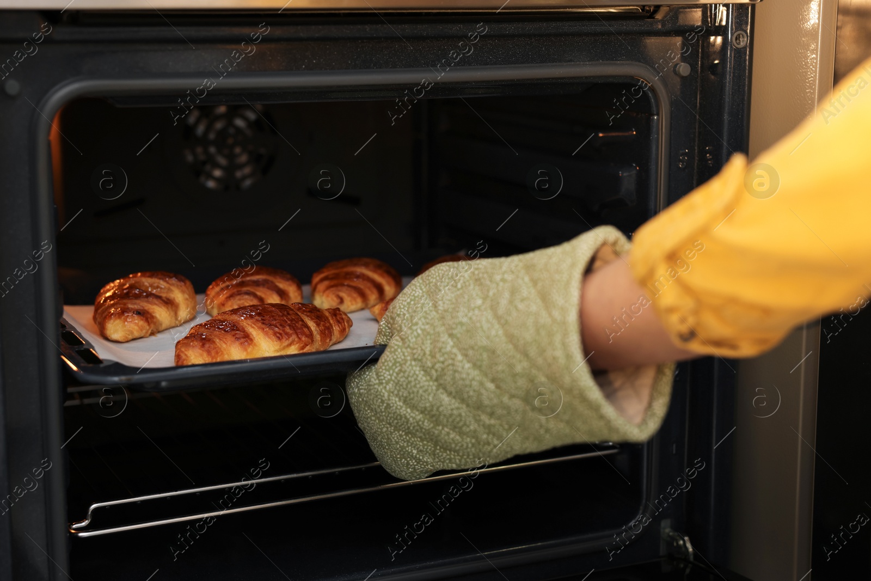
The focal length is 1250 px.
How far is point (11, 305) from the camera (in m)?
0.855
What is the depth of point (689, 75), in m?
0.996
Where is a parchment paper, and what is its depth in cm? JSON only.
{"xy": [168, 337], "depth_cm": 113.1}
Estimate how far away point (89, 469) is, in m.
1.143
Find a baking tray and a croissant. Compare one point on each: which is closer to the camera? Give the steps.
Baking tray: pixel (169, 377), depth ≈ 88.9 cm
Croissant: pixel (262, 334), depth ≈ 105.1 cm
Depths: 88.9 < 105.1
Answer: baking tray
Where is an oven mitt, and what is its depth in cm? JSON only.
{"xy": [491, 365], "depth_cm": 83.7}
